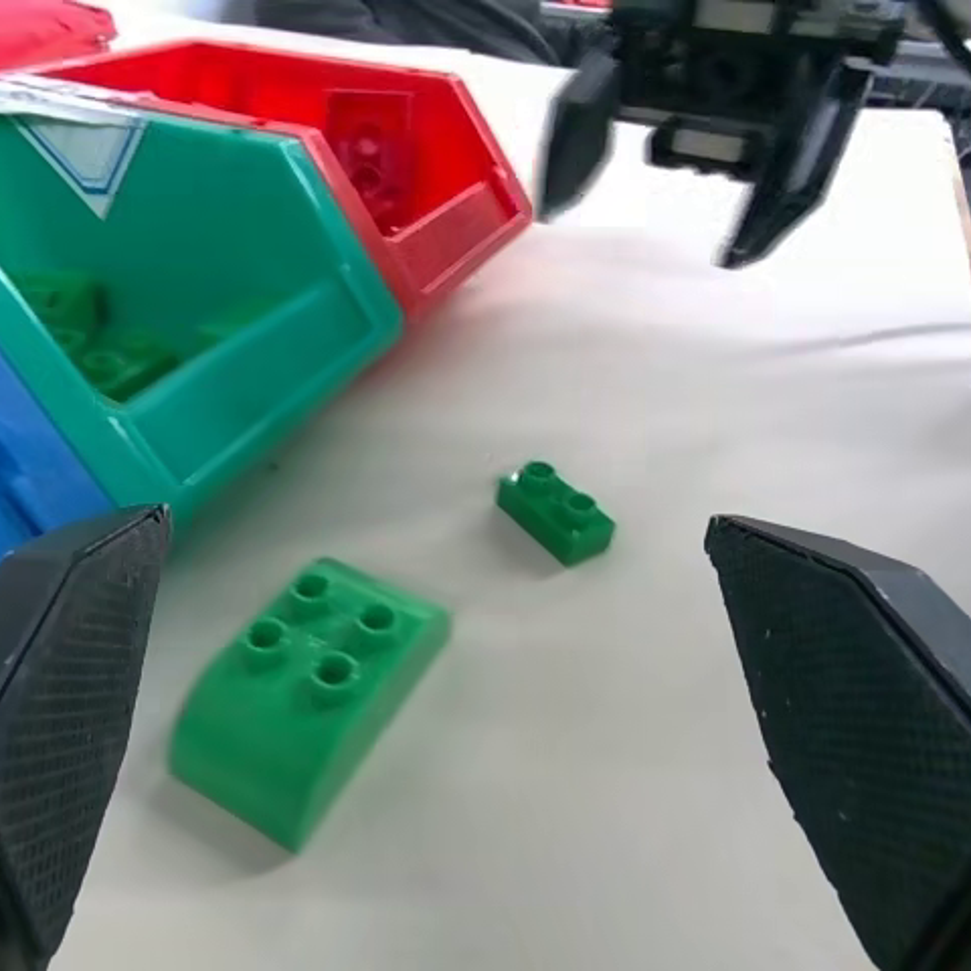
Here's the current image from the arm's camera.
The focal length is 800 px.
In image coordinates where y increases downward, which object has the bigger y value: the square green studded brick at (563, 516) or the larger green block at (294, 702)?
the larger green block
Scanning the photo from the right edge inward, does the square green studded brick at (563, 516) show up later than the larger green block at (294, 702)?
no
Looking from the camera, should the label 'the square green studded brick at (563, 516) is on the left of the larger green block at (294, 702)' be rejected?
yes
